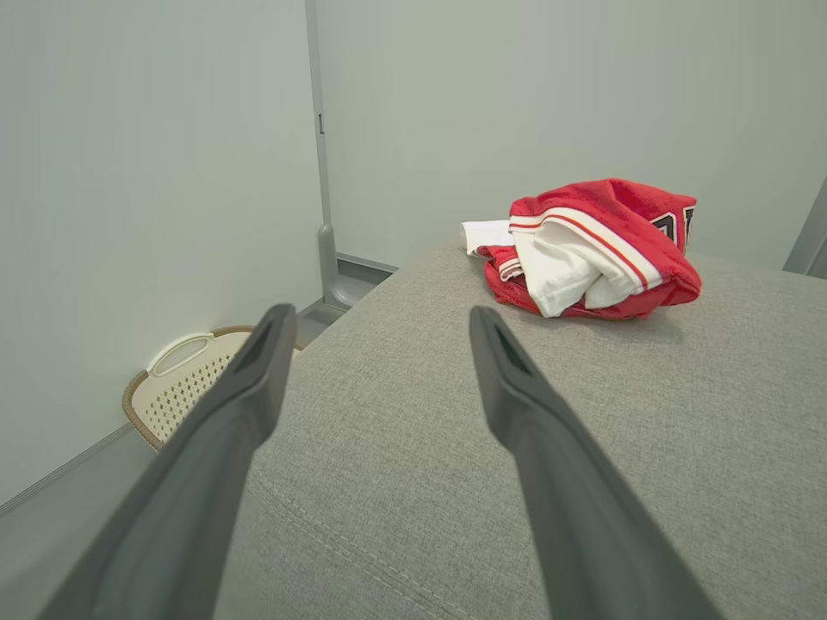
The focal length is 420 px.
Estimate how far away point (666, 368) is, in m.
0.30
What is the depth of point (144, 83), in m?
0.51
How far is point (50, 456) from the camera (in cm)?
54.7
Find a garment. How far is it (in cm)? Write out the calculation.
Location: (600, 231)
Edges: (584, 182), (592, 315)
Apparent size = √((592 − 584)² + (315 − 182)²) = 133 px
True size ≈ 11.3 cm
Distance from the camera = focal length × true size ÷ apparent size = 420 × 11.3 ÷ 133 = 35.7 cm
